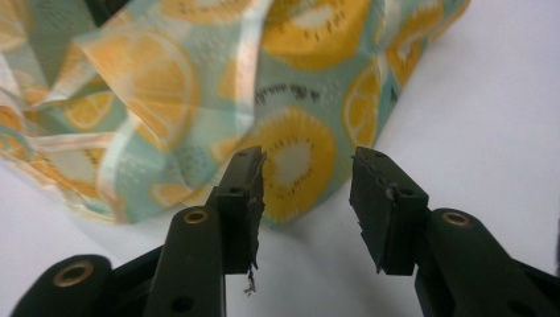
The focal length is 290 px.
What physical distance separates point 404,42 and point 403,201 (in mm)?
105

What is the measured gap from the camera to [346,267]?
127 mm

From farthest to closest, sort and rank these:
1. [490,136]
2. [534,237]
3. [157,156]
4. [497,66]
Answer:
[497,66] → [490,136] → [534,237] → [157,156]

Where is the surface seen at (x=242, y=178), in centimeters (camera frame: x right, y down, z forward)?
(-1.0, 0.6, 7.9)

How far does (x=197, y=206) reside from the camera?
0.074m

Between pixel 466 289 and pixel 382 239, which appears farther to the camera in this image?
pixel 382 239

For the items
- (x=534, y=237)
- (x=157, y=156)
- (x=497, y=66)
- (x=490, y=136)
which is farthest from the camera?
(x=497, y=66)

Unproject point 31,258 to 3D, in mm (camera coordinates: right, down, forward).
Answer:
(-118, 47, 135)

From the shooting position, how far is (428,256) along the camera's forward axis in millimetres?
65

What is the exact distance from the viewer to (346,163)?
13.8 cm

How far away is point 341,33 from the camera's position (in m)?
0.113

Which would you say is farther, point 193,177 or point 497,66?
point 497,66

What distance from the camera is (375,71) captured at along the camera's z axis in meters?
0.129

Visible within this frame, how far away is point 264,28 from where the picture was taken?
0.111m

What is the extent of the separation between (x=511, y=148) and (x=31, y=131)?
9.66 inches

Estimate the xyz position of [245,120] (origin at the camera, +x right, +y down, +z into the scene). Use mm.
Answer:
(-14, -15, 115)

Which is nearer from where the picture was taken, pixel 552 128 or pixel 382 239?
pixel 382 239

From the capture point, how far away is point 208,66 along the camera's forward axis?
0.109 m

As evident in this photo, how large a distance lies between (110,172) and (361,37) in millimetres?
113

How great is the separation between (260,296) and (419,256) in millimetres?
75

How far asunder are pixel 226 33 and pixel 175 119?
0.124 ft

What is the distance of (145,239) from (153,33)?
0.304 ft

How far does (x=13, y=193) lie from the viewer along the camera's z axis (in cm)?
15.3
